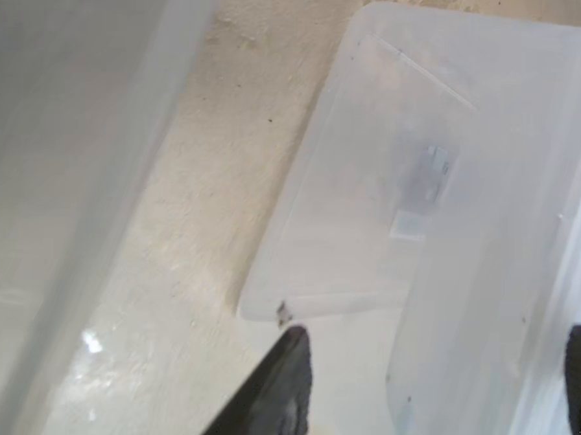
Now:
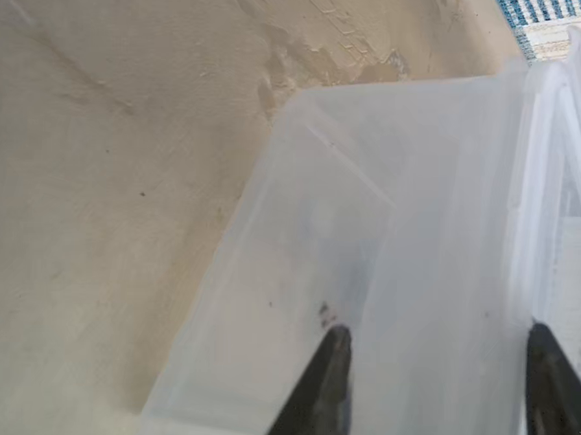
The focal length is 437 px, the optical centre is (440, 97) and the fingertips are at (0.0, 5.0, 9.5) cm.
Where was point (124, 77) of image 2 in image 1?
[246, 12]
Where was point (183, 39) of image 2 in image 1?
out of view
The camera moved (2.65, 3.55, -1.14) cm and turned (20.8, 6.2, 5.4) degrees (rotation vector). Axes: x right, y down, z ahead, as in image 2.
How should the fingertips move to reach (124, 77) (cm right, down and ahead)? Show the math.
Same point in image 1: (246, 12)
Lens distortion: small
Without the rotation = (246, 12) rotated by (-20.8, -6.2, -5.4) degrees = (185, 194)
Disparity in y = 194 - 77 = 117 px
Pixels from centre = 194 - 97 = 97 px
Depth = (focal length * move down - pixels from centre * move ahead) / disparity = (437 * 3.55 - 97 * (-1.14)) / 117 = (1551.35 - (-110.58)) / 117 = 1661.93 / 117 = 14.2 cm
Right of the camera = (x - centre x) * depth / focal length = (124 - 440) * 14.2 / 437 = -10.3 cm
Down from the camera = (y - centre y) * depth / focal length = (77 - 97) * 14.2 / 437 = -0.6 cm
From the fingertips = (right, down, depth) - fingertips = (-10.3, -0.6, 14.2) - (0.0, 5.0, 9.5) = (-10.3, -5.6, 4.7) cm
Would closing now pinch that exact spot? no
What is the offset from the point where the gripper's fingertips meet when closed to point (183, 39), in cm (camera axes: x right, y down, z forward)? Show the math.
Same point in image 1: out of view, so can't triangulate
Depth: about 15.5 cm
Right of the camera: about -9.1 cm
Down from the camera: about -1.9 cm
From the fingertips = (right, down, depth) - fingertips = (-9.1, -1.9, 15.5) - (0.0, 5.0, 9.5) = (-9.1, -6.9, 6.0) cm
Would closing now pinch that exact spot? no
